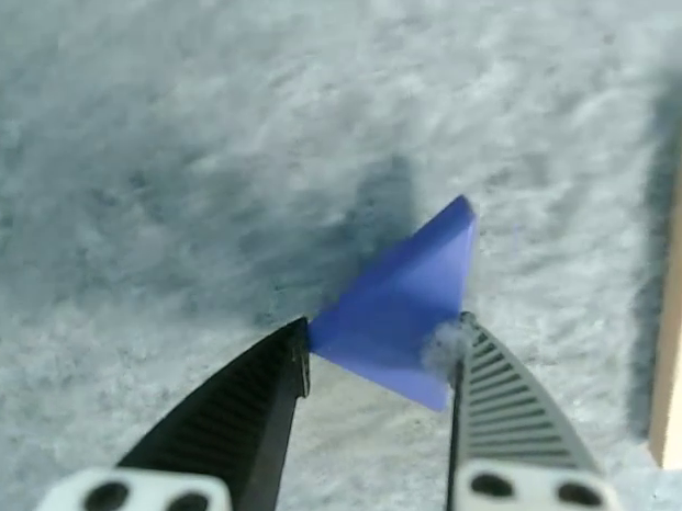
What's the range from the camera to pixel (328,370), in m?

Pixel (328,370) sits about 0.138 meters away.

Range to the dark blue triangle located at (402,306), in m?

0.110 meters, roughly.

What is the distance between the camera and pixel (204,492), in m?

It's about 0.073 meters away.

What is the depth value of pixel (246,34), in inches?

Depth: 3.5 inches.

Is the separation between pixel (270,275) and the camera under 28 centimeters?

yes

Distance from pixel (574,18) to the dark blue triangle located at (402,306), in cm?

About 6.4 centimeters.

